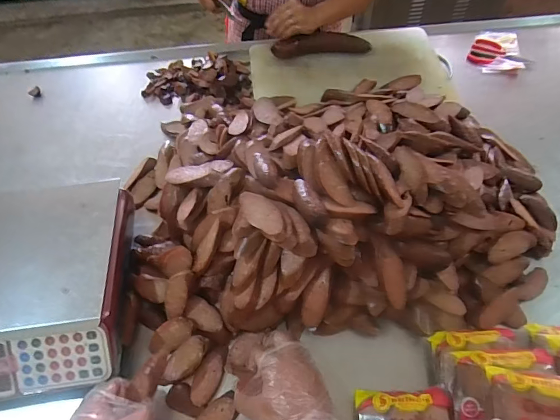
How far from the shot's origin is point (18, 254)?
610 mm

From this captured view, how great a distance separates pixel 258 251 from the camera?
1.907 feet

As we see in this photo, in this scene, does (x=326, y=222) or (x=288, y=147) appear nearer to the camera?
(x=326, y=222)

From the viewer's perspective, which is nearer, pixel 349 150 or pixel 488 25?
pixel 349 150

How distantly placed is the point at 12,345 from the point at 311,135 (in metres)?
0.551

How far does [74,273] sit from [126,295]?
8.8cm

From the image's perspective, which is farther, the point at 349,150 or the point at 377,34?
the point at 377,34

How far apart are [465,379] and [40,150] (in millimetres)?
910

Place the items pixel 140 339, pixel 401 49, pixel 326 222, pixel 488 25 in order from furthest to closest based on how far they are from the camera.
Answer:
pixel 488 25 → pixel 401 49 → pixel 140 339 → pixel 326 222

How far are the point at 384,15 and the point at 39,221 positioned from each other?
168.9 centimetres

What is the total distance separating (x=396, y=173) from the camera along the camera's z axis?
1.979ft

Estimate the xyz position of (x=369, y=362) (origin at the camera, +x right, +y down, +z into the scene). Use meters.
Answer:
(0.139, 0.237, 0.616)

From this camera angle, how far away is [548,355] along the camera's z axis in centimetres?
51.4

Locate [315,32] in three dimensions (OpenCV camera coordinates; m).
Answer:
(0.084, -0.420, 0.941)

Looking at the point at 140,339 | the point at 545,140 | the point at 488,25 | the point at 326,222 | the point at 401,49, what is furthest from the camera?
the point at 488,25

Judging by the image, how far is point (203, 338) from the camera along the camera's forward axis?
606 mm

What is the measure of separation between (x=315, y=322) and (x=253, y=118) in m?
0.389

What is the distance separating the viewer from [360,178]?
1.889 feet

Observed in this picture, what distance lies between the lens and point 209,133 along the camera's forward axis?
746mm

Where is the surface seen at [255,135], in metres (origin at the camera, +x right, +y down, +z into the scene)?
(-0.045, -0.137, 0.727)

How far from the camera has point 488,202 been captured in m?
0.645

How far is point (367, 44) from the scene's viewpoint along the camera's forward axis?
3.099 ft

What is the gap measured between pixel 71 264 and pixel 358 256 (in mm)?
426
